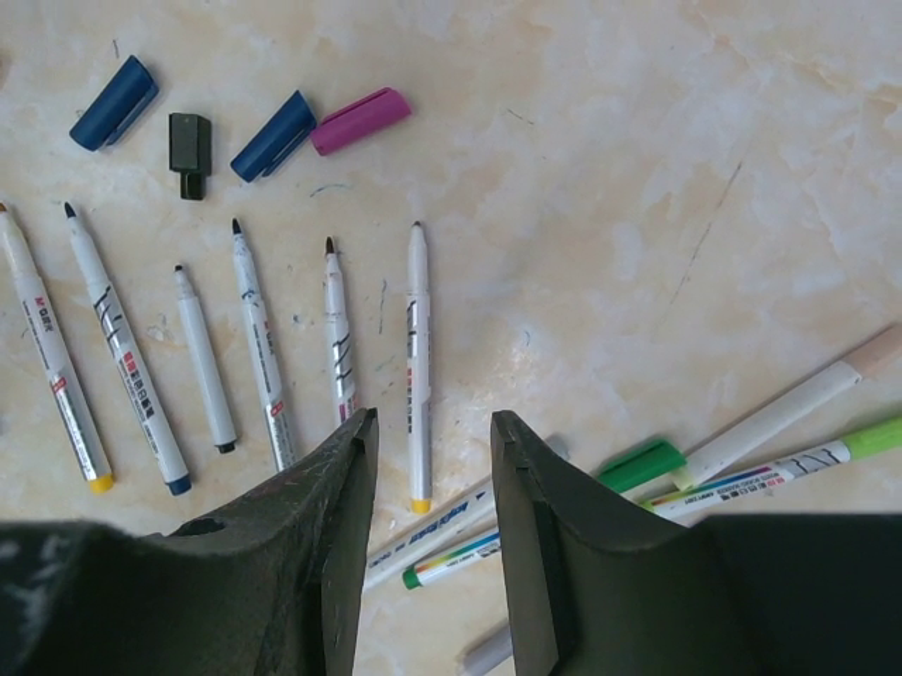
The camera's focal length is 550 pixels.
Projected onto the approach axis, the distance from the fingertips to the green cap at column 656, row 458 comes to 40 millimeters.
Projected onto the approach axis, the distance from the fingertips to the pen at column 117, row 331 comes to 76 millimeters.
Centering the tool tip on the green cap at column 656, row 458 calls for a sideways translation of 97 millimeters right.
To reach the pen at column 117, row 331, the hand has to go left.
